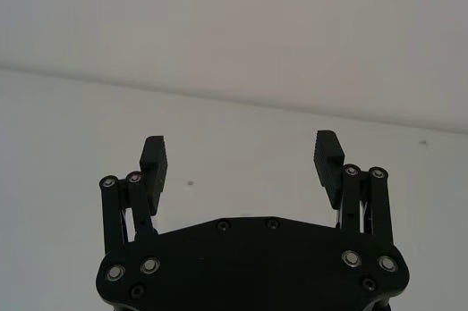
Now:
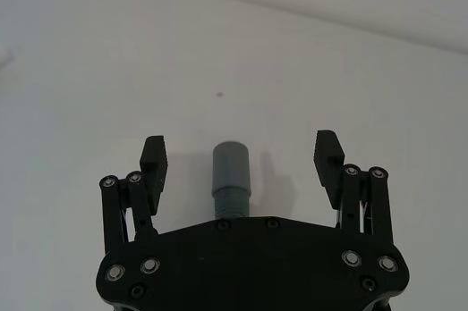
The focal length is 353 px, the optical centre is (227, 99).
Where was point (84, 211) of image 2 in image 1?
out of view
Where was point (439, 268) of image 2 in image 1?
out of view
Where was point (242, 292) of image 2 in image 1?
on the gripper
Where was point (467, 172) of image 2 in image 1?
[429, 235]
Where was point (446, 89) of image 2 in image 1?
[392, 161]
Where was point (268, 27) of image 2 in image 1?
[225, 120]
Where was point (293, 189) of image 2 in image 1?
hidden
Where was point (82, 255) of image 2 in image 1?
out of view
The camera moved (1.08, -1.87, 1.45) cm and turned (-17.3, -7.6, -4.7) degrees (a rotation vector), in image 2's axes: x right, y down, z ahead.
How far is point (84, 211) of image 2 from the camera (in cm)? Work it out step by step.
Same point in image 1: out of view, so can't triangulate
Depth by eye ≈ 27.5 cm
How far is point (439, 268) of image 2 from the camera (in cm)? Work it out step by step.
Same point in image 1: out of view, so can't triangulate
Depth by eye ≈ 24.5 cm
